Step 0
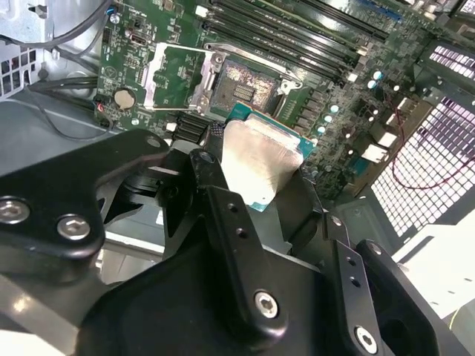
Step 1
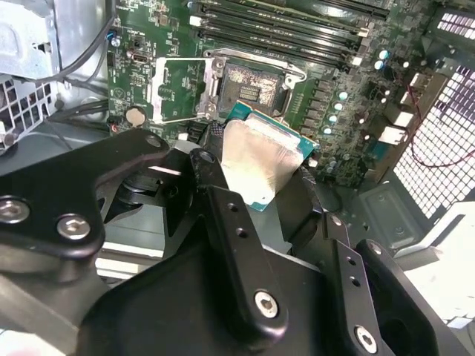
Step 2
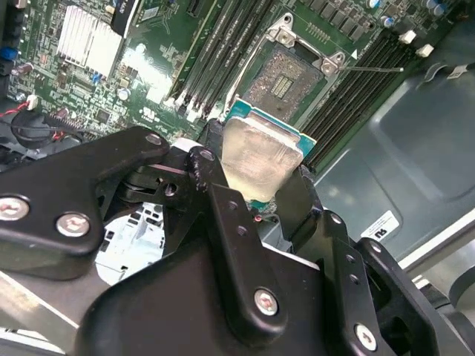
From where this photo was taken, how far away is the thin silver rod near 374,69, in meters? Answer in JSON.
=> {"answer_m": 0.252}
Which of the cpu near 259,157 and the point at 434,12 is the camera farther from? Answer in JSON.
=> {"answer": "point at 434,12"}
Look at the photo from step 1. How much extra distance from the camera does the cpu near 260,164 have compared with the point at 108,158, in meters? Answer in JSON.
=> {"answer_m": 0.063}
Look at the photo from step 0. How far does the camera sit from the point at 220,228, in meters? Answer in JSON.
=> {"answer_m": 0.077}
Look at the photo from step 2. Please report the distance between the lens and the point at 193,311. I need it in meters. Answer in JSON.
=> {"answer_m": 0.060}
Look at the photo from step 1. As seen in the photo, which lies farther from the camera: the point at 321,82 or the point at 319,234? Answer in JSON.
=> {"answer": "point at 321,82"}
